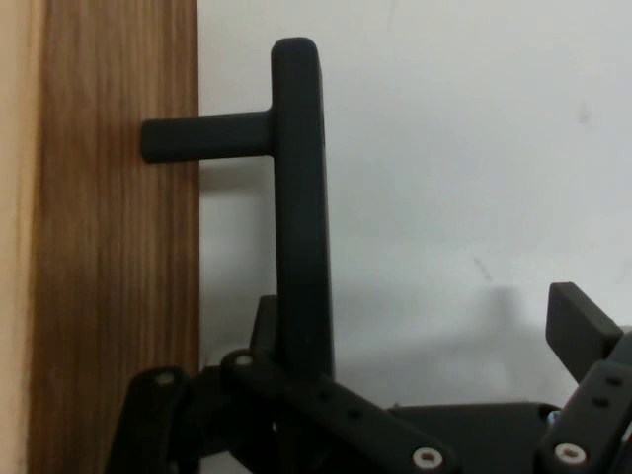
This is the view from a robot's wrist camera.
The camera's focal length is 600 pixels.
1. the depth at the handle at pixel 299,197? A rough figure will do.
approximately 7 inches
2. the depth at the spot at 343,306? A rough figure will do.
approximately 9 inches
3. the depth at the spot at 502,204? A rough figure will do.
approximately 9 inches
